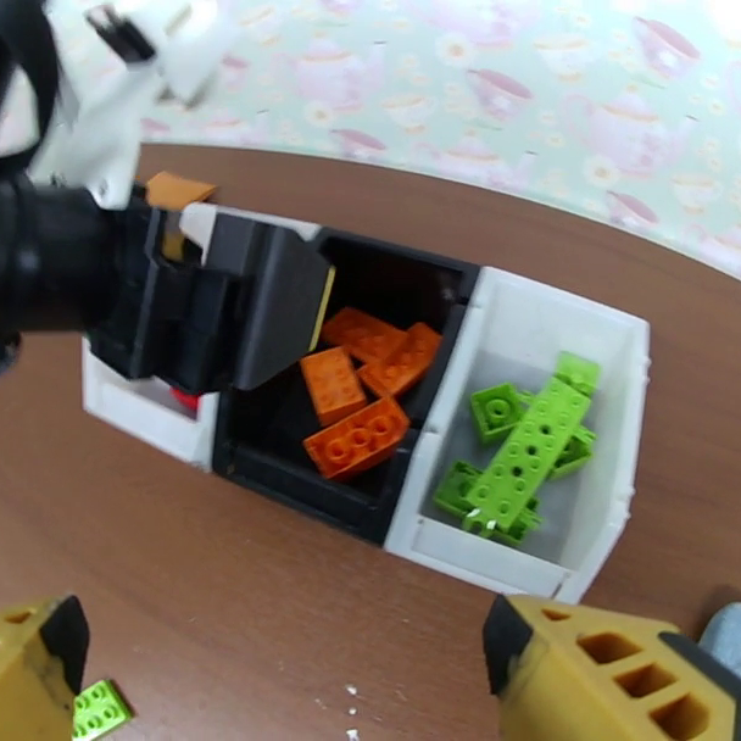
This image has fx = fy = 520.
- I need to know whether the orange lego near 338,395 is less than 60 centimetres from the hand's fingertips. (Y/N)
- Y
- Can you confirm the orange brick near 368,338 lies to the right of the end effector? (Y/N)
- Y
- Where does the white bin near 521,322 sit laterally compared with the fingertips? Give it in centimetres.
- In the left-right direction, the white bin near 521,322 is displaced from the claw by 14.8 centimetres right.
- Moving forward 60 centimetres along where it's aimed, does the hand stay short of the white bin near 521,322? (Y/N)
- N
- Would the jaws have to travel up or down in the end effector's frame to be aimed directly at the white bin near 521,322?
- To aim directly at the white bin near 521,322, the end effector must shift, in its own frame, down.
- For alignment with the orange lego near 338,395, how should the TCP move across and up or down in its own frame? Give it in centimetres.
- The sideways and vertical offset from the gripper's axis to the orange lego near 338,395 is 2.4 centimetres right and 8.5 centimetres down.
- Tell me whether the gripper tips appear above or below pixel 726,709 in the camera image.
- In the camera image, the gripper tips are above pixel 726,709.
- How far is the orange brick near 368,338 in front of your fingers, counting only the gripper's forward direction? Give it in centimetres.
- Looking down the gripper's axis, the fingertips are behind the orange brick near 368,338 by 28.1 centimetres.
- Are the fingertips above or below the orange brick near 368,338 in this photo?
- In the photo, the fingertips are below the orange brick near 368,338.
